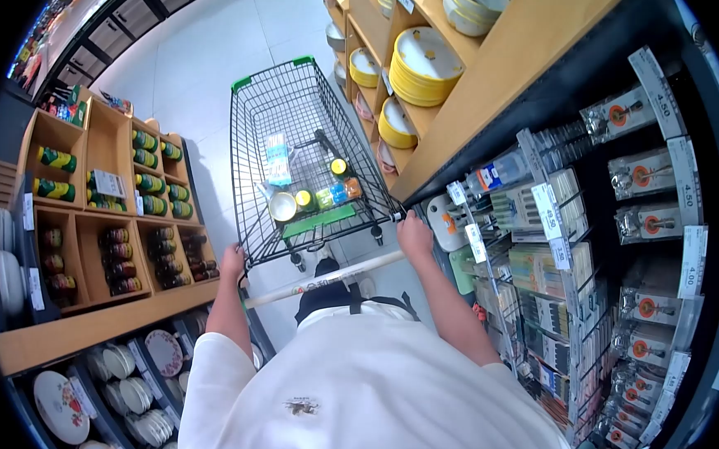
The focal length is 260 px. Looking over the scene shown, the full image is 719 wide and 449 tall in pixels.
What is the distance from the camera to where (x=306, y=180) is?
1137mm

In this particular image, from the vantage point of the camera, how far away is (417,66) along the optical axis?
0.587 m

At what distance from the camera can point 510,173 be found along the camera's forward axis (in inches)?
19.05

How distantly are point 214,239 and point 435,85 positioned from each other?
1547 millimetres

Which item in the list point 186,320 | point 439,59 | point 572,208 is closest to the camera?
point 572,208

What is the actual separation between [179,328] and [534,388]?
1.598m

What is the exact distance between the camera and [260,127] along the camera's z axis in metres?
1.091

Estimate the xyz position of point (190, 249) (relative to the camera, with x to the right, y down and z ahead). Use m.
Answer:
(-1.086, 0.151, 1.370)

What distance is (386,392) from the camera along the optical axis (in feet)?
0.794

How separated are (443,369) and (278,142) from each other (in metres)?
1.086

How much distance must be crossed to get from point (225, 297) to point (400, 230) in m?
0.432

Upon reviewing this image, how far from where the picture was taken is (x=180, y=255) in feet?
3.797

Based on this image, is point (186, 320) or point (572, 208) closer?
point (572, 208)

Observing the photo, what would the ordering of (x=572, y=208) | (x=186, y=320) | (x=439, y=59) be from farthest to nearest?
1. (x=186, y=320)
2. (x=439, y=59)
3. (x=572, y=208)

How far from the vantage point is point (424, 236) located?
0.590 meters

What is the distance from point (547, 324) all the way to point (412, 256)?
0.438 metres

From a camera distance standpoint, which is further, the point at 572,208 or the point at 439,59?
the point at 439,59

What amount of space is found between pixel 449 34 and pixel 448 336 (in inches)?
22.81

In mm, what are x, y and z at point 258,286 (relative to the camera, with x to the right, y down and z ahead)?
(-636, 382, 1477)

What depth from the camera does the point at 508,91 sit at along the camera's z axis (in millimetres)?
244

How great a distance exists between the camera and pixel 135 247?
0.798 m

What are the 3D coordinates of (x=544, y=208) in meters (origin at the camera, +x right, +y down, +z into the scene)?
(0.322, -0.030, 0.360)
